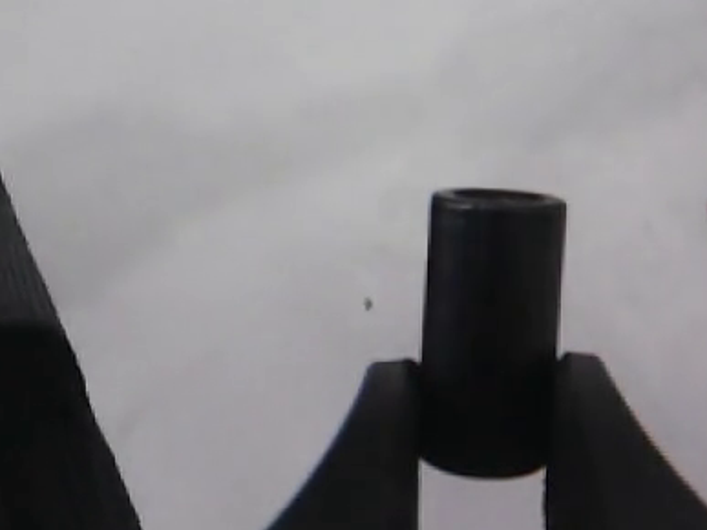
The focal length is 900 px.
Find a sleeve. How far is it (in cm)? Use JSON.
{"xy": [495, 278], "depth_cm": 11.1}
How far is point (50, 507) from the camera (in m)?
0.367
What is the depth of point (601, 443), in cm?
9.2
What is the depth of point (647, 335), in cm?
34.2
